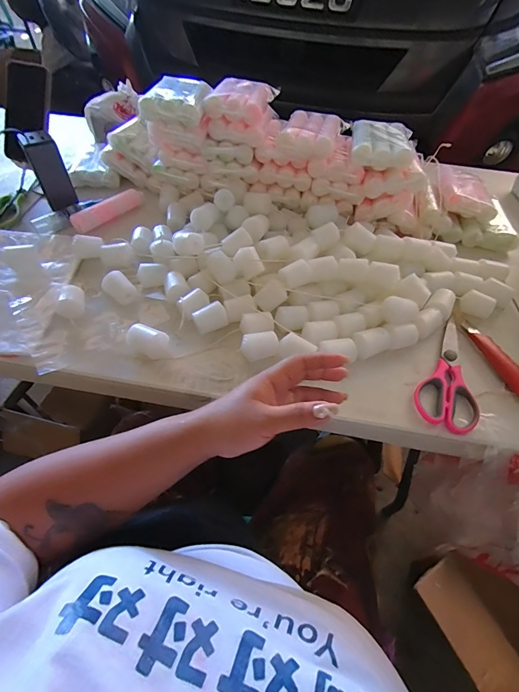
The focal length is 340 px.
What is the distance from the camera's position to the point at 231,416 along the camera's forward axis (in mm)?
276

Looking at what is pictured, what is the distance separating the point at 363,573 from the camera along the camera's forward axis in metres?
0.44

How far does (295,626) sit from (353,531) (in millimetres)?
281

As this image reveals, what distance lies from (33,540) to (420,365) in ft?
1.57

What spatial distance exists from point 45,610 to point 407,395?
0.42 m

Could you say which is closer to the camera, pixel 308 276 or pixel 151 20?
pixel 308 276

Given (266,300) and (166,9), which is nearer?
(266,300)

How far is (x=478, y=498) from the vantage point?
43.6 cm

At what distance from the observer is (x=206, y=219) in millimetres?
605

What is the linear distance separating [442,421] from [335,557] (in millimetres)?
223

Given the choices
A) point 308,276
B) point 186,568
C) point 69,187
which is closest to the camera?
point 186,568

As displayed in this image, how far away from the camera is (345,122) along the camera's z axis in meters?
0.67

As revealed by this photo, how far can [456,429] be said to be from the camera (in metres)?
0.42

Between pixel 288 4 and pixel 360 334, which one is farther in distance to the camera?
pixel 288 4

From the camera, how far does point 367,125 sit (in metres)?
0.66

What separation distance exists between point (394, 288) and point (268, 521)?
1.303ft

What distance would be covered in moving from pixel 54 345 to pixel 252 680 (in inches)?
17.09

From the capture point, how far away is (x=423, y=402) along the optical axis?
1.467 feet

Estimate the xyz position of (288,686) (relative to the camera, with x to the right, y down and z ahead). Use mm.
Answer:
(16, 193, 192)

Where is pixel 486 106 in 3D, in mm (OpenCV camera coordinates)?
(694, -732, 1034)

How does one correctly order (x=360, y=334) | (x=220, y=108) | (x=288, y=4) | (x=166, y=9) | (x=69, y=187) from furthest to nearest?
(x=166, y=9)
(x=288, y=4)
(x=69, y=187)
(x=220, y=108)
(x=360, y=334)

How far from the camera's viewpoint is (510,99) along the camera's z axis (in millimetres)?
1073

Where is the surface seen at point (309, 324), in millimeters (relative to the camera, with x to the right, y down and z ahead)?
(71, -31, 486)
